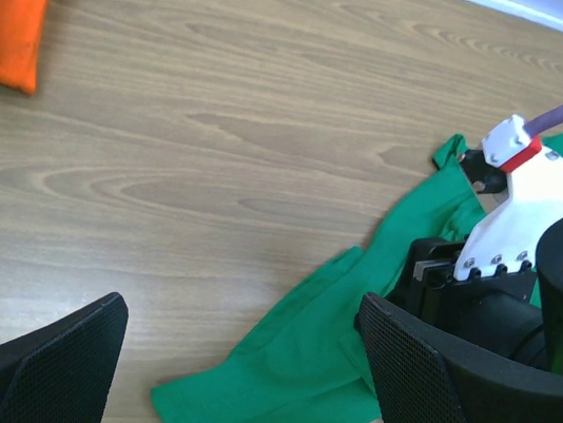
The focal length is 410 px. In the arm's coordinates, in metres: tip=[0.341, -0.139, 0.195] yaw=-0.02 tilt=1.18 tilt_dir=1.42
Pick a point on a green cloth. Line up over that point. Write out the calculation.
Green cloth: pixel (253, 420)
Going straight down, the gripper lands at: (178, 339)
Error right in the image ≈ 0.057 m
Error up in the image ≈ -0.058 m
Image right, in the arm's axes = (cos(yaw), sin(yaw)) = (cos(-0.02), sin(-0.02)) = (1.000, -0.020)
Image up, in the arm's axes = (-sin(yaw), cos(yaw)) = (0.020, 1.000)
Move = error right * image right + error up * image up = 0.057 * (1.000, -0.020) + (-0.058) * (0.020, 1.000) = (0.056, -0.059) m
Goal = tip + move = (0.341, -0.139) + (0.056, -0.059) = (0.397, -0.198) m
Distance to move = sqrt(0.056^2 + (-0.059)^2) = 0.081 m
Already lined up (within 0.02 m)? 0.081 >= 0.02, so no
